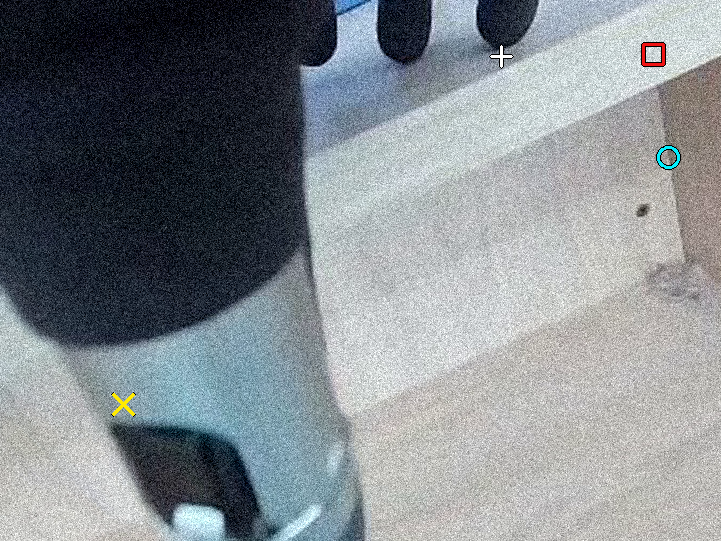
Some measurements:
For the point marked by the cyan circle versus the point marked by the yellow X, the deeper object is the point marked by the cyan circle.
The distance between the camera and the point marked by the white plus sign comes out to 0.138 m.
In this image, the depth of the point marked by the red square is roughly 0.137 m.
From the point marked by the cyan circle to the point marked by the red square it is 0.318 m.
